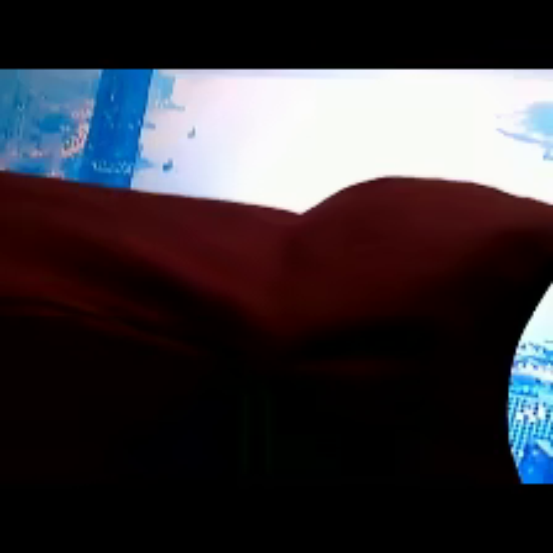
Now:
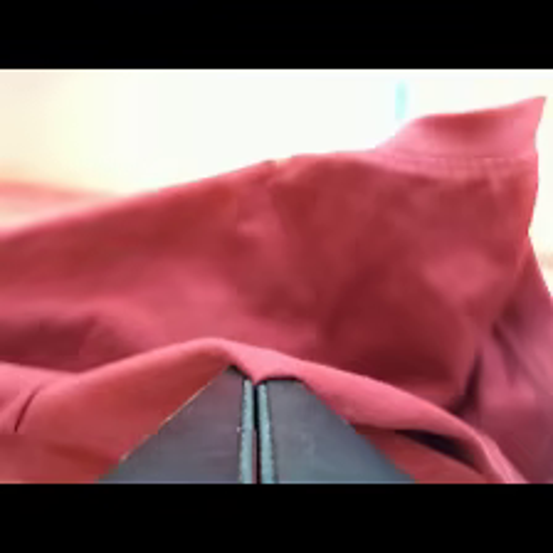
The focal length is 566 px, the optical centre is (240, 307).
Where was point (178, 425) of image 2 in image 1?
on the gripper
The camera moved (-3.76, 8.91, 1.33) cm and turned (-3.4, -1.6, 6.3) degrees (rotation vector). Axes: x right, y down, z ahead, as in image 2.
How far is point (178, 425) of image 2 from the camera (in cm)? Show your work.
In image 1: it moves with the camera, so can't triangulate
Depth by eye ≈ 11.6 cm
